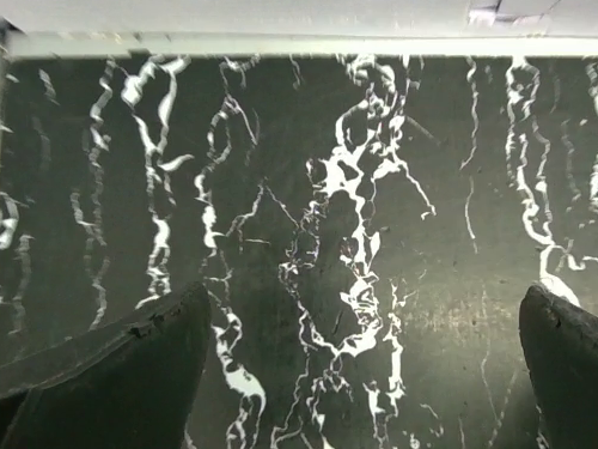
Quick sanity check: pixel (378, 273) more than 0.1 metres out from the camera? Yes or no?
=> yes
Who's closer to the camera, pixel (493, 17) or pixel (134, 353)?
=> Closer: pixel (134, 353)
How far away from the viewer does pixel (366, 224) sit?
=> 0.357 metres, roughly.
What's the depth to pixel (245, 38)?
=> It's about 0.392 metres away.
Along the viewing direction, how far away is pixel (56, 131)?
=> Around 0.394 metres.
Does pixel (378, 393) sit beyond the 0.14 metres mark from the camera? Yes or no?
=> yes
